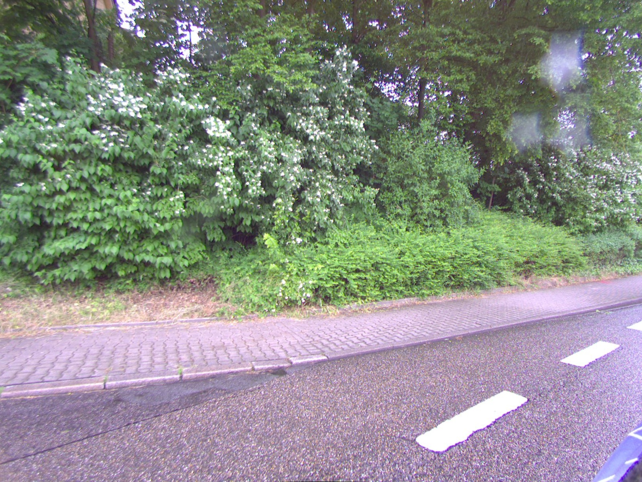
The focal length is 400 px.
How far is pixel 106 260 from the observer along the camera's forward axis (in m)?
6.24

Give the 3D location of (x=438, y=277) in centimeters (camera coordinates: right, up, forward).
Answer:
(250, -74, 848)

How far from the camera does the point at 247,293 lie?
6.61m

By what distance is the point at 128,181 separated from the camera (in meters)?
6.10

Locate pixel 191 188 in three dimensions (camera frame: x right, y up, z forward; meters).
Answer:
(-2.20, 0.85, 6.75)

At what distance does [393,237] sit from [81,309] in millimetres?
5857

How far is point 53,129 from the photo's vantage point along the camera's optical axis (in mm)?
5452

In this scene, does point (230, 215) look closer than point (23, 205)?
No

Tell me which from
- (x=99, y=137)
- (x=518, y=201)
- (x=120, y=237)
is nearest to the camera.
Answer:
(x=99, y=137)

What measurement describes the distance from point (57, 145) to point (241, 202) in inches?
106

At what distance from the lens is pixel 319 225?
784cm

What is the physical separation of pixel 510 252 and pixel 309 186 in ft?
17.1

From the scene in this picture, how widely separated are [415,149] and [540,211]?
279 inches

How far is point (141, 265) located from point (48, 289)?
4.78ft

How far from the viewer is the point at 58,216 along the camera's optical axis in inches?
232

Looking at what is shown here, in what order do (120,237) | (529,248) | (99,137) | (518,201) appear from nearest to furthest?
(99,137) → (120,237) → (529,248) → (518,201)

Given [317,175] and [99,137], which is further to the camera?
[317,175]

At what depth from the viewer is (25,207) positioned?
5.70m

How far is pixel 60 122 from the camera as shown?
19.2 feet

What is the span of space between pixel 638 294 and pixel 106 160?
11.4 m

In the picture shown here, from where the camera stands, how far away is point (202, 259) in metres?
7.38

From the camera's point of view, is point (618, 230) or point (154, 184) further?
point (618, 230)

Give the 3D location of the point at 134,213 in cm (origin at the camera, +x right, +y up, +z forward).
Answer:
(-274, 39, 584)
